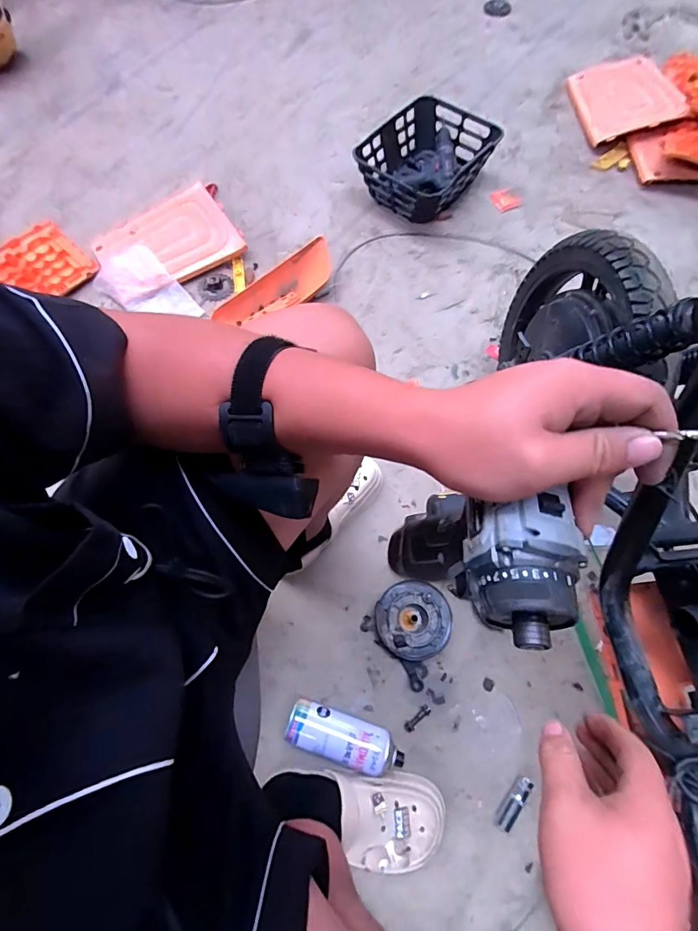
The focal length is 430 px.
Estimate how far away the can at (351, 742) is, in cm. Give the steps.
Edges: (288, 718), (403, 763)
True size: about 19.5 cm
Size in pixels = sqrt((403 - 288)^2 + (763 - 718)^2) = 123 px
Distance from the camera = focal length * true size / size in pixels = 430 * 19.5 / 123 = 68.2 cm
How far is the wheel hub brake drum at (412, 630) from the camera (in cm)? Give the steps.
Edges: (405, 580), (418, 692)
True size: about 19.8 cm
Size in pixels = sqrt((418 - 405)^2 + (692 - 580)^2) = 113 px
Distance from the camera = focal length * true size / size in pixels = 430 * 19.8 / 113 = 75.3 cm
